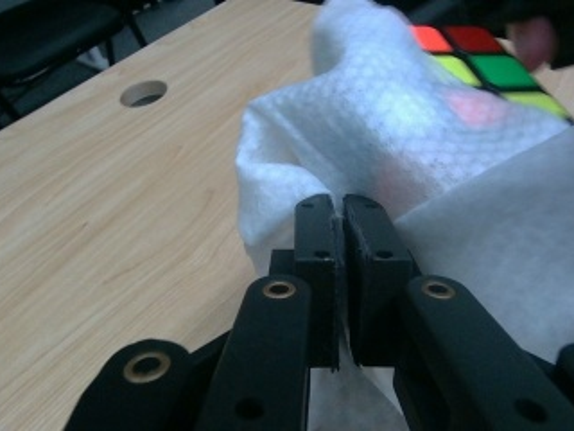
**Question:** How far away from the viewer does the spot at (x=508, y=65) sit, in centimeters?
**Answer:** Approx. 11 centimeters

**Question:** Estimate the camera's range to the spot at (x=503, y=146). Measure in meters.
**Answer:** Approx. 0.10 meters

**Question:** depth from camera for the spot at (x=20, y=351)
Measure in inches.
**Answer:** Approx. 9 inches

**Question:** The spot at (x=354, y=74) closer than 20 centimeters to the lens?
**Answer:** Yes

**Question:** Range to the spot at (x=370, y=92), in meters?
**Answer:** Approx. 0.11 meters

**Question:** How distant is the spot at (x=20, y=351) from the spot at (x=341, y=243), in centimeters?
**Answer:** Approx. 22 centimeters

